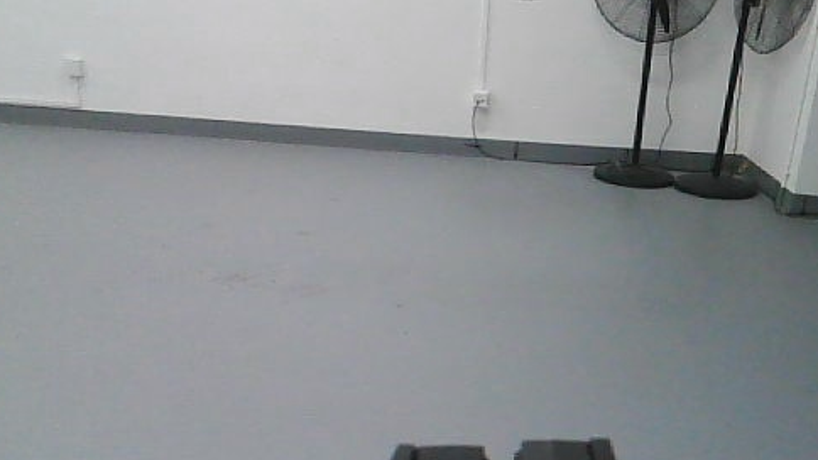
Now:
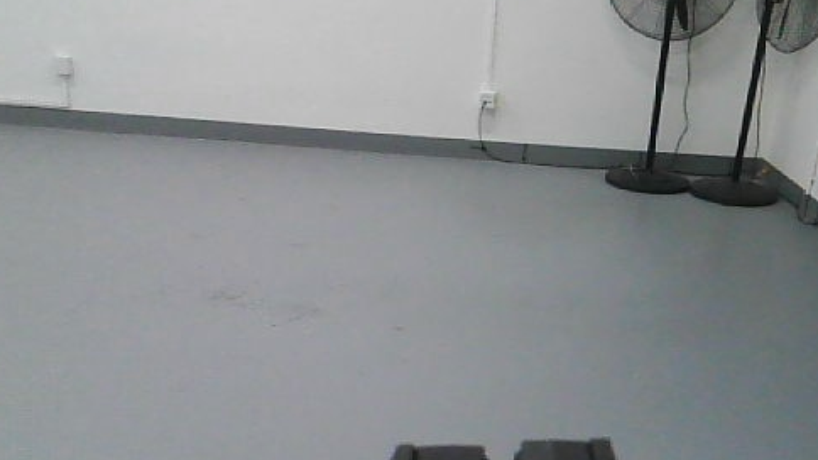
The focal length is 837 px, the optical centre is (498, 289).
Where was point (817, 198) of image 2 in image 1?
[792, 191]
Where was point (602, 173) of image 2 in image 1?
[590, 169]
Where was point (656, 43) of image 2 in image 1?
[640, 44]
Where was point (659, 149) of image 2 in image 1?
[645, 146]
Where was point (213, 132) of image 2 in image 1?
[219, 131]
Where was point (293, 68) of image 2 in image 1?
[295, 70]
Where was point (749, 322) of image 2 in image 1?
[723, 301]
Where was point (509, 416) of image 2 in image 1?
[500, 380]
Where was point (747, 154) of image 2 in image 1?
[727, 151]
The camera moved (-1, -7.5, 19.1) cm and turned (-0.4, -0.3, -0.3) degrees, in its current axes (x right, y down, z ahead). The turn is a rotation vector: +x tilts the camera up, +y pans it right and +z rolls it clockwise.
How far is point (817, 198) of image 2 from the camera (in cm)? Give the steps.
Match in image 1: (792, 191)
Lens distortion: small
Corrected for the turn = (792, 191) rotated by (0.4, 0.3, 0.3) degrees = (798, 186)
Disparity in x = 798 - 817 = -19 px
Pixels from centre = 798 - 498 = 300 px
Depth = (focal length · move right - pixels from centre · move ahead) / disparity = (837 · (-1) - 300 · 19.1) / (-19) = (-837 - 5730) / (-19) = -6567 / (-19) = 345.6 cm
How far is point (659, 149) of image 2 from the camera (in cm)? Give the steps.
Match in image 1: (645, 146)
Lens distortion: small
Corrected for the turn = (645, 146) rotated by (0.4, 0.3, 0.3) degrees = (650, 141)
Disparity in x = 650 - 659 = -9 px, too small to triangulate
Depth by eye ≈ 398.8 cm
